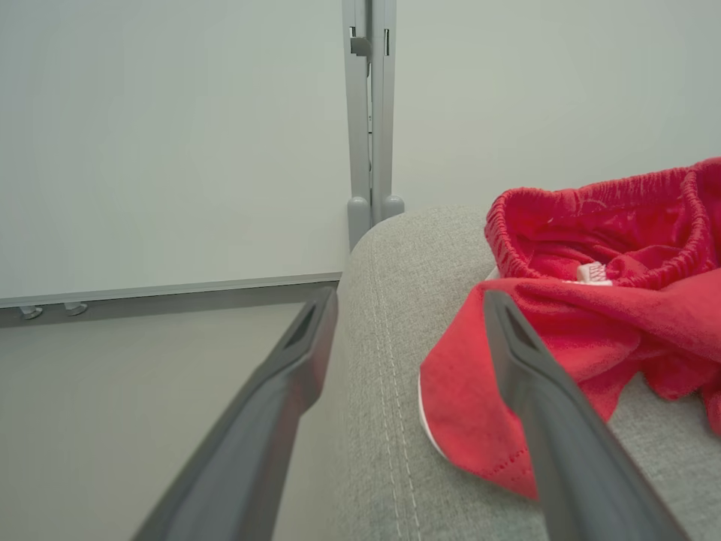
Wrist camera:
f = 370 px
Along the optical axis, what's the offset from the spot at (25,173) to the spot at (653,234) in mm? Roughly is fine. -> -427 millimetres
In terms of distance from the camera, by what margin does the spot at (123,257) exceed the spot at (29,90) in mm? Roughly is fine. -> 147 millimetres
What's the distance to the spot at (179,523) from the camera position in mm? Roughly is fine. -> 54 millimetres
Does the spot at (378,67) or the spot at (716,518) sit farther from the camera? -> The spot at (378,67)
